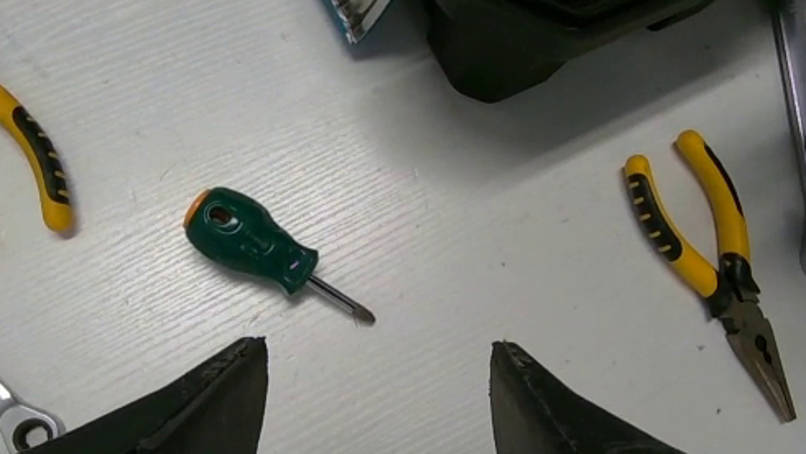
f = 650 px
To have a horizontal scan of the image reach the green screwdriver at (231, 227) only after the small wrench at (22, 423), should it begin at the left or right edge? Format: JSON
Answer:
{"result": "left"}
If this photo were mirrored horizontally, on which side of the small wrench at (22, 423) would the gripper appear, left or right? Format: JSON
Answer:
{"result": "left"}
